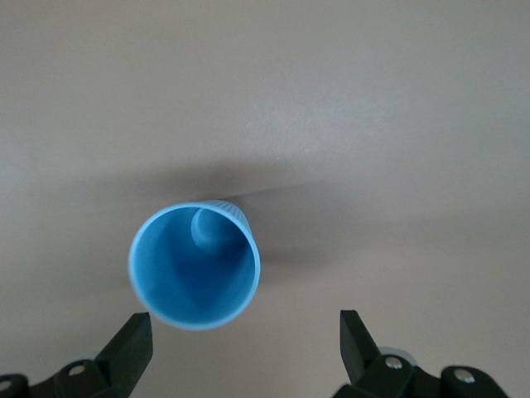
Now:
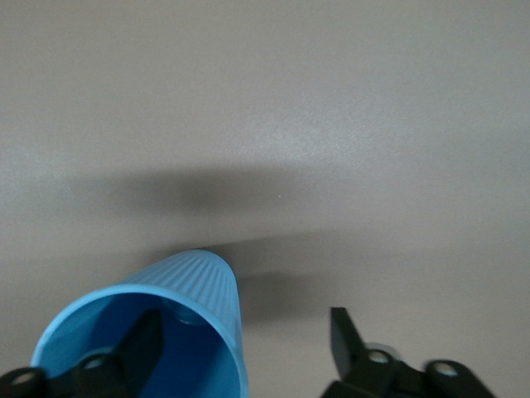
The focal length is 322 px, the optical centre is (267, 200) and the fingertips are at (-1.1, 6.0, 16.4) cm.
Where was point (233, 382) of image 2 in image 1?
[250, 272]
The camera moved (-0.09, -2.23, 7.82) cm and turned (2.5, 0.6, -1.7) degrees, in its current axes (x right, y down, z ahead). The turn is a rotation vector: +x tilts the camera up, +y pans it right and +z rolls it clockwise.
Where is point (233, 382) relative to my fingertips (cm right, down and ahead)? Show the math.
Same point in image 1: (250, 272)
Lens distortion: small
Corrected for the turn = (250, 272) rotated by (-2.5, -0.6, 1.7) degrees = (244, 286)
Shift in y = 286 - 382 = -96 px
Pixels from centre = 286 - 200 = 86 px
Depth = (focal length · move down - pixels from centre · move ahead) / shift = (322 · (-2.23) - 86 · 7.82) / (-96) = (-718.06 - 672.52) / (-96) = -1390.58 / (-96) = 14.5 cm
Right of the camera = (x - centre x) · depth / focal length = (233 - 267) · 14.5 / 322 = -1.5 cm
Down from the camera = (y - centre y) · depth / focal length = (382 - 200) · 14.5 / 322 = 8.2 cm
Offset = (right, down, depth) - fingertips = (-1.5, 8.2, 14.5) - (-1.1, 6.0, 16.4) = (-0.4, 2.2, -1.9) cm
Between the fingers? no
